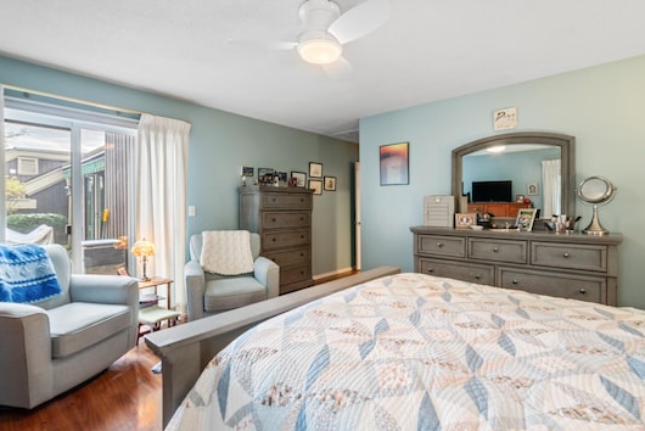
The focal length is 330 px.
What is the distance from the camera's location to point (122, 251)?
11.3 ft

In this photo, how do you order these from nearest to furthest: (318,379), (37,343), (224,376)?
(318,379) → (224,376) → (37,343)

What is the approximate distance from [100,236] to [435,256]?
335 cm

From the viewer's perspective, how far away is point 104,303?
2474 millimetres

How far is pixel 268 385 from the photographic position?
0.93m

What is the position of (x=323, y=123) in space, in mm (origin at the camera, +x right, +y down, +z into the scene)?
(13, -1289, 4675)

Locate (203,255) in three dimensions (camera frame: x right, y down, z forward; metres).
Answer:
(-1.23, 0.42, 3.40)

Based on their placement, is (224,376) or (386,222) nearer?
(224,376)

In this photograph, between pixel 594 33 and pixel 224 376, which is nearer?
pixel 224 376

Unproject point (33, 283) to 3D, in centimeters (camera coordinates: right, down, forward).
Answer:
(-197, 47, 225)

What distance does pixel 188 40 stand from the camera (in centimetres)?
236

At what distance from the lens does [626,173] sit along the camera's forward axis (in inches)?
104

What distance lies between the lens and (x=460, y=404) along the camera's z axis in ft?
2.43

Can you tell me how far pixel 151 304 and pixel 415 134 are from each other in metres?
3.33

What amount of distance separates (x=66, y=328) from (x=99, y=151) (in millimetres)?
1993

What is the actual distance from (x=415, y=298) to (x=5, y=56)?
3.51 metres

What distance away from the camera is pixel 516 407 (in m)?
0.73

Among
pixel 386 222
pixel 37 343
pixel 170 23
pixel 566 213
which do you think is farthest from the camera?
pixel 386 222

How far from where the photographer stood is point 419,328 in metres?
1.19

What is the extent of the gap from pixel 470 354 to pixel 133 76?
3396mm

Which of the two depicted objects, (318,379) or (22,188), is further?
(22,188)

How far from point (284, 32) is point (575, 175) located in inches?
107

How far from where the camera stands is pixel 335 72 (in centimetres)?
268
